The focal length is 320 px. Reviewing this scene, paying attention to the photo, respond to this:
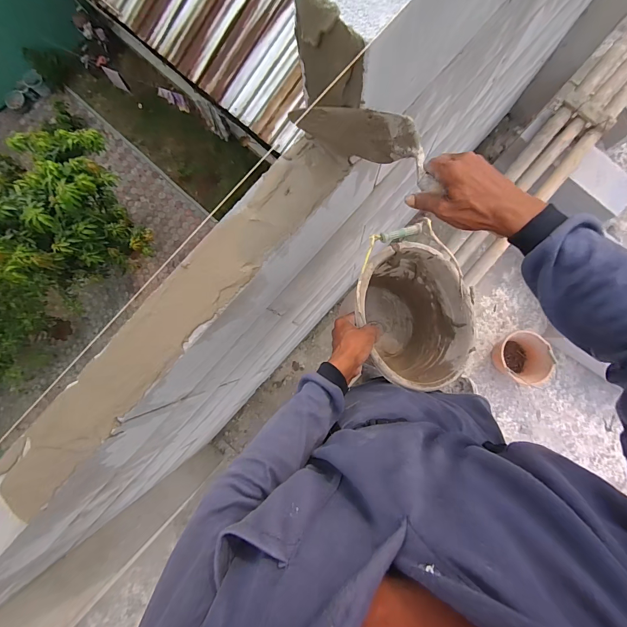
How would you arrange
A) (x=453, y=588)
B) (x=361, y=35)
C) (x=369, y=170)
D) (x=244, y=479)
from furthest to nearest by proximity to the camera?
(x=369, y=170) → (x=244, y=479) → (x=361, y=35) → (x=453, y=588)

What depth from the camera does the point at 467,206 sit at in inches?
14.13

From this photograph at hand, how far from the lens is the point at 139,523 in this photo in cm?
110.7

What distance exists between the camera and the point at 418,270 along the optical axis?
69.2 cm

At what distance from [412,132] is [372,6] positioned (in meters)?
0.128

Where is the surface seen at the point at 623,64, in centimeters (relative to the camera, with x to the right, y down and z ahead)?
(154.3, -123.6, 156.3)

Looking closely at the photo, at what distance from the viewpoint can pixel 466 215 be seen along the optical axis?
36.3 cm

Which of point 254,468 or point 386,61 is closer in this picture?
point 386,61

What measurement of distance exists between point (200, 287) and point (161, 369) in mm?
134

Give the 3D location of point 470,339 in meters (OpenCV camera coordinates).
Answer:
(0.322, 0.053, 0.642)

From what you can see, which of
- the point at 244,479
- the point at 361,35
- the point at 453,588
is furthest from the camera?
the point at 244,479

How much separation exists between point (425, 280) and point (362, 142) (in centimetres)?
37.8

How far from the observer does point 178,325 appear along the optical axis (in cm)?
47.7

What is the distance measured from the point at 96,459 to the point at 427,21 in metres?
0.721

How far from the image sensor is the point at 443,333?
704 mm

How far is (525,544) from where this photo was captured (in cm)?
17.3

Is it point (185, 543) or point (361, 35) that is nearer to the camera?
point (361, 35)

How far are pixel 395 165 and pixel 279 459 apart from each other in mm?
614

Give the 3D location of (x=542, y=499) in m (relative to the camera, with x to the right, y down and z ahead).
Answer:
(0.150, 0.122, 0.203)

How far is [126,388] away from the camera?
47.0 cm

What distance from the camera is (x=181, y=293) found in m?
0.478

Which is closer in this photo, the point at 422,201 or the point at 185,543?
the point at 185,543

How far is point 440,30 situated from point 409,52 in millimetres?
71
